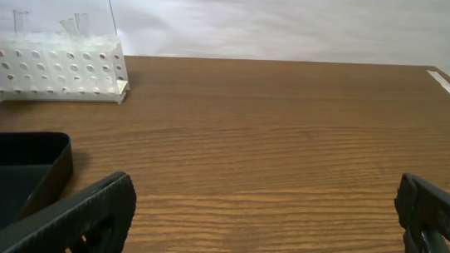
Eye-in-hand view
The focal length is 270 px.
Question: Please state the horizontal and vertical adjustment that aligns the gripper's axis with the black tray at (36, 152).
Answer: left 26.2 cm, then down 11.7 cm

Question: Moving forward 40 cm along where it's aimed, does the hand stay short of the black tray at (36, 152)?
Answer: no

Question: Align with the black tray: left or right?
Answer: left

